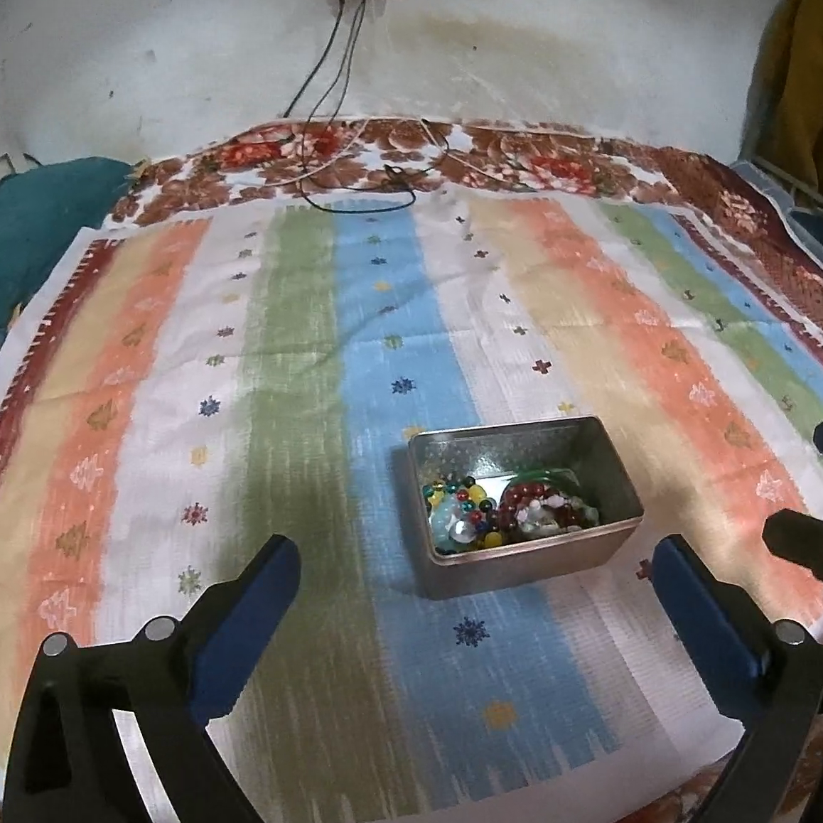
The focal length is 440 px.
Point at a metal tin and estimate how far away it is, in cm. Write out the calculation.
Pixel: (489, 452)
Endpoints: (515, 423), (532, 581)
Span in the image = √((532 − 515)² + (581 − 423)²) = 159 px
True span ≈ 11.1 cm
Depth = focal length × true span / span in the image = 440 × 11.1 / 159 = 30.7 cm
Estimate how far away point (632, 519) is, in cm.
26.3
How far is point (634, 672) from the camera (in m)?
0.242
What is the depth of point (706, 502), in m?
0.354
